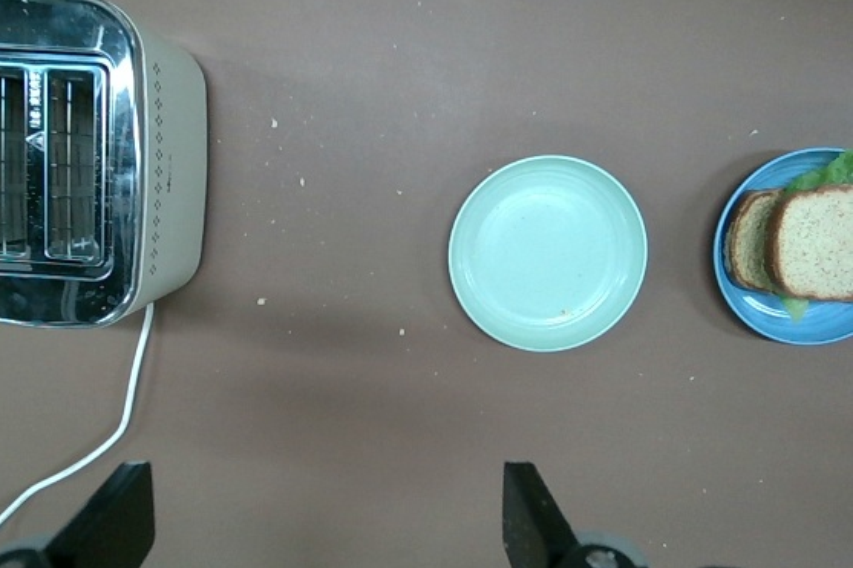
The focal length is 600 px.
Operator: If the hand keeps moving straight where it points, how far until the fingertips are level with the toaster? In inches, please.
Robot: 12.1 inches
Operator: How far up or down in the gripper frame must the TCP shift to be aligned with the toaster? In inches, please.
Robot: 5.6 inches up
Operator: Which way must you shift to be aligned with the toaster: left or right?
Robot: left
